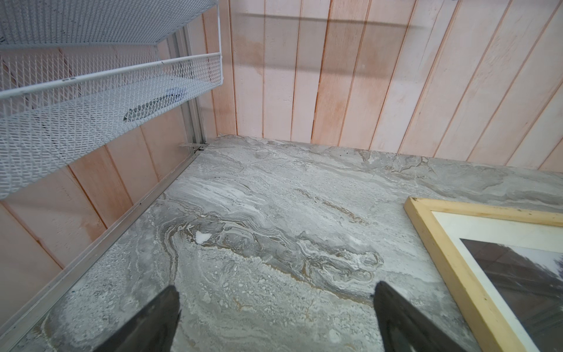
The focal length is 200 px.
Need depth of point (403, 23) from the camera. The depth of point (403, 23) is 13.7 inches.
Need depth of point (311, 183) from the camera. The depth of point (311, 183) is 14.1 inches.
Need depth of point (278, 116) from the camera. The depth of point (278, 116) is 18.3 inches.
Need depth of point (44, 255) from the camera. The depth of point (44, 255) is 9.5 inches.
Need depth of point (101, 232) from the camera. The depth of point (101, 232) is 12.2 inches.
Need depth of point (451, 326) from the camera. The depth of point (451, 326) is 7.5 inches.
the depth at point (328, 156)? Judging by eye, point (328, 156) is 17.2 inches from the camera.
